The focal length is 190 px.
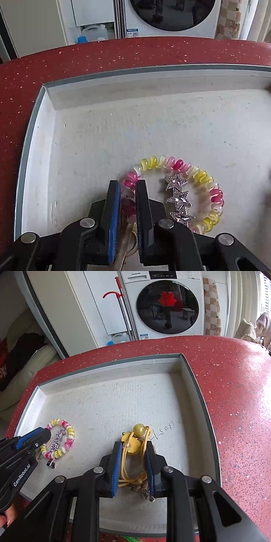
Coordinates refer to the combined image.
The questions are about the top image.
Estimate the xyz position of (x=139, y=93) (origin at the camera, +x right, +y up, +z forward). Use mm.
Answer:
(4, 42, 188)

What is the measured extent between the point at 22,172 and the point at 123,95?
4.68 inches

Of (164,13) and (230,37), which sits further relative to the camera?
(230,37)

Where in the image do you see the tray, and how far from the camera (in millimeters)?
(40, 117), 149 millimeters

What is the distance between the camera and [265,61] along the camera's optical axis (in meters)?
0.256

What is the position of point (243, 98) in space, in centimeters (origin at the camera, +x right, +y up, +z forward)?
(12.4, 4.2, 19.3)

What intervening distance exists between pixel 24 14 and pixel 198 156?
83.5 cm

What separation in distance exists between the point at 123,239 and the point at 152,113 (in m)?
0.114

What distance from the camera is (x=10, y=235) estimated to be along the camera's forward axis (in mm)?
116

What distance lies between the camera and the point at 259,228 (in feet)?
0.365

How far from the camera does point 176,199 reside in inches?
4.85

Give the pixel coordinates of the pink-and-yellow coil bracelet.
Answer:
[176, 191]

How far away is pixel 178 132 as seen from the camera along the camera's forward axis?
167 millimetres

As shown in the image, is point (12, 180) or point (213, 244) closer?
point (213, 244)

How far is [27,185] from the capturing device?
0.111 metres

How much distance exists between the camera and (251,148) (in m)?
0.154

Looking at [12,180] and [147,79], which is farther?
[147,79]

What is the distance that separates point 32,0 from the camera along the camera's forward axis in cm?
53.4

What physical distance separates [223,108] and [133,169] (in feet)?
0.377
